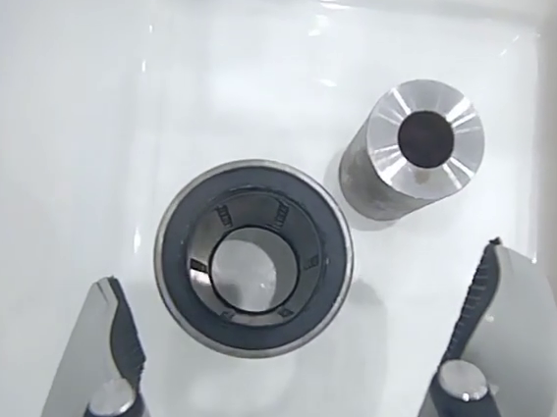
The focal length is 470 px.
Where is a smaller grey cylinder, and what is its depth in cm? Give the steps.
Pixel: (416, 149)
Edge pixels: (385, 94), (431, 203)
Size in pixels = √((431 - 385)² + (203 - 94)²) = 118 px
Actual size ≈ 3.6 cm
Distance from the camera = focal length × actual size / size in pixels = 470 × 3.6 / 118 = 14.3 cm
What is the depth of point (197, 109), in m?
0.19
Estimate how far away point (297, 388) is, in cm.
18.9
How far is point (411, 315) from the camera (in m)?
0.19
